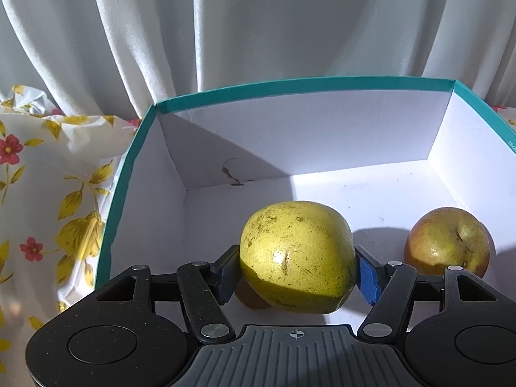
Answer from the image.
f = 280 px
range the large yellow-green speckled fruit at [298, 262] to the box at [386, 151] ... 0.209 m
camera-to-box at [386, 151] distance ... 0.283 m
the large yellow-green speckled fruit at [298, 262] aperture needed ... 0.053 m
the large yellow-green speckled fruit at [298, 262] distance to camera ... 0.110 m
